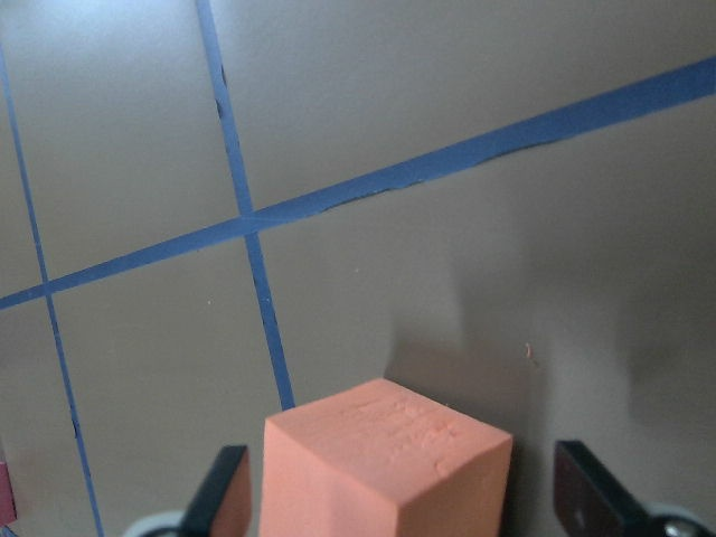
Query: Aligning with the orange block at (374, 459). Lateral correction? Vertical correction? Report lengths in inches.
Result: 0.3 inches to the left / 0.1 inches down
